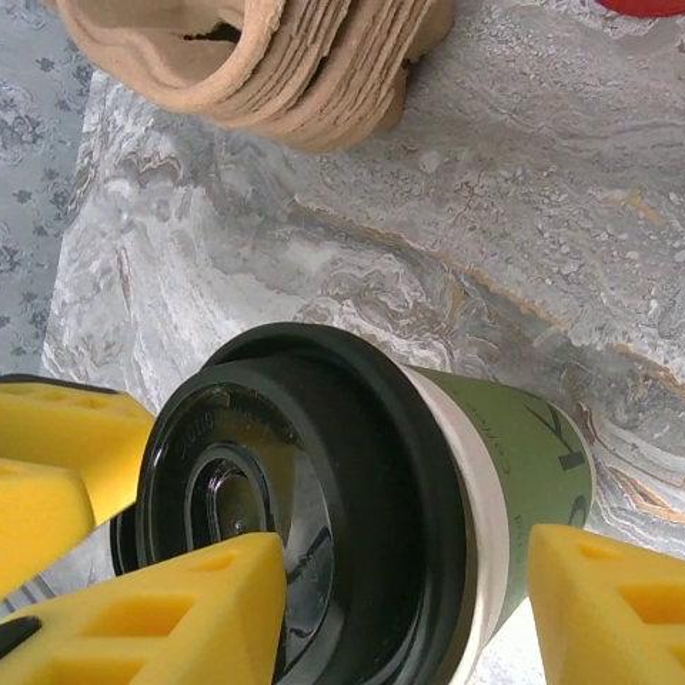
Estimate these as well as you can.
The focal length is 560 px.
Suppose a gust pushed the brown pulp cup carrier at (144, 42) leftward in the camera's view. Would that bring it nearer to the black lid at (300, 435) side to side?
no
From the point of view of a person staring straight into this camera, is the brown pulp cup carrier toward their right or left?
right
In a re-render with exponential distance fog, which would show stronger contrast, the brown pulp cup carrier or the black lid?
the black lid
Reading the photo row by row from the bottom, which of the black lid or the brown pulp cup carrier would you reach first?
the black lid
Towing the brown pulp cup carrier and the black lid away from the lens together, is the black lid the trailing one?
yes
